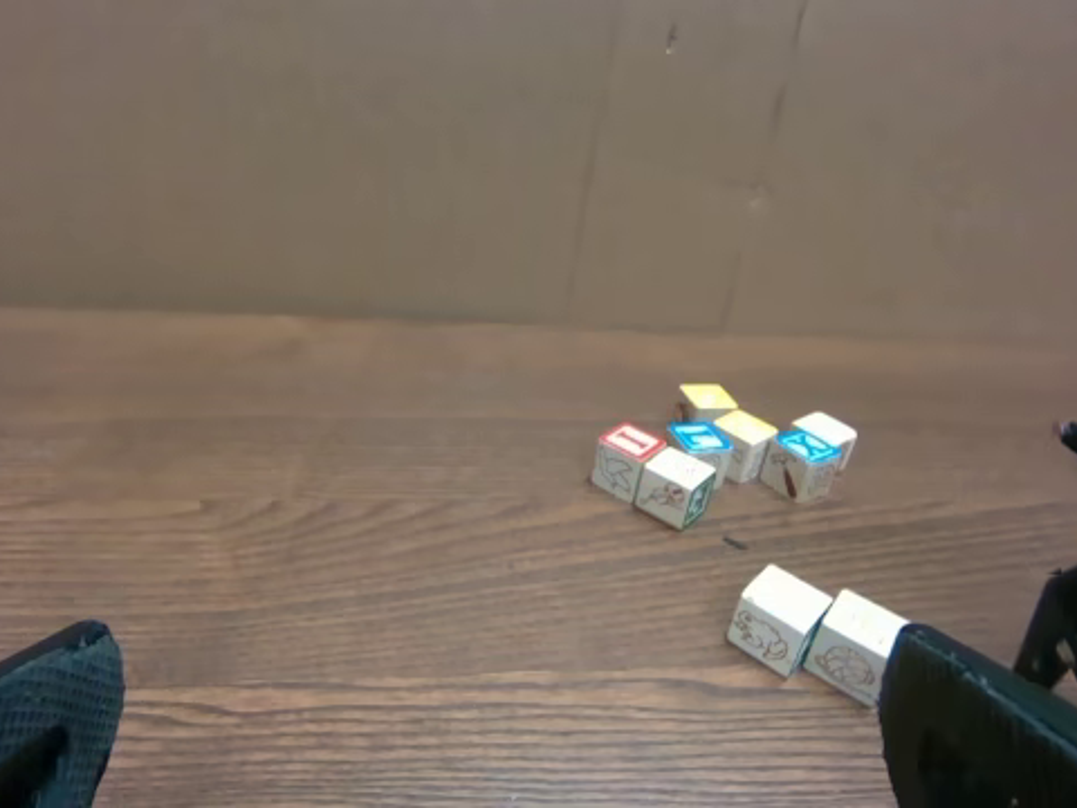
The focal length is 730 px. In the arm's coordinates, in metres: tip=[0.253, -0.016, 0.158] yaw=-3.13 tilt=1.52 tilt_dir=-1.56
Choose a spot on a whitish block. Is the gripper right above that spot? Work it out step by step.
Whitish block: pixel (784, 604)
Where the gripper would land: below the picture
Error right in the picture ≈ 0.142 m
Error up in the picture ≈ 0.166 m
Picture right, in the arm's axes = (cos(yaw), sin(yaw)) = (cos(-3.13), sin(-3.13)) = (-1.000, -0.012)
Picture up, in the arm's axes = (-sin(yaw), cos(yaw)) = (0.012, -1.000)
Move = error right × picture right + error up × picture up = 0.142 × (-1.000, -0.012) + 0.166 × (0.012, -1.000) = (-0.140, -0.168) m
Target = tip + move = (0.253, -0.016) + (-0.140, -0.168) = (0.113, -0.184) m
Length of the move = √((-0.140)² + (-0.168)²) = 0.219 m
Lined up (within 0.02 m)? 0.219 ≥ 0.02, so no
